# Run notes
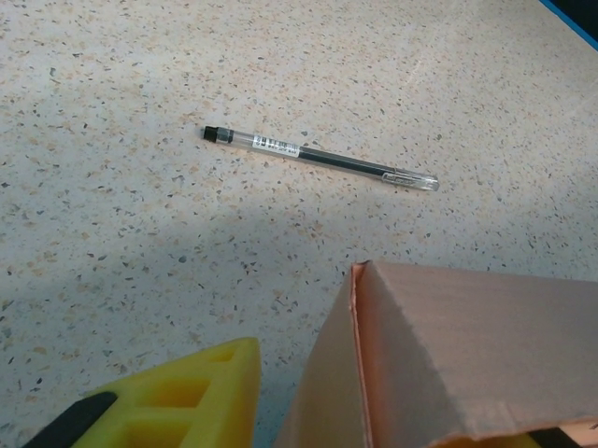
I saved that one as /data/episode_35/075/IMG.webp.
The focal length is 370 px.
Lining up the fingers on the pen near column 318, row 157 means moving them 7 mm right and 12 mm up.
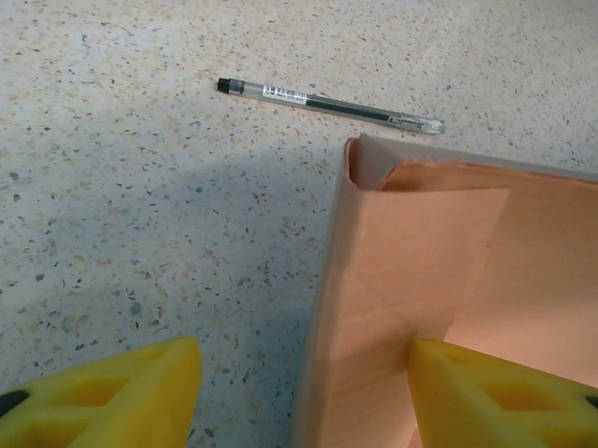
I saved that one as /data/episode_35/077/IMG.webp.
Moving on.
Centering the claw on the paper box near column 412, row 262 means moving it 23 mm right and 31 mm up.
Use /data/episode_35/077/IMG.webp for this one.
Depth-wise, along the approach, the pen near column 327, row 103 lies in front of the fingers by 163 mm.
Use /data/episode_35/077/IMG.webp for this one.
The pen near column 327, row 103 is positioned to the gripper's right.
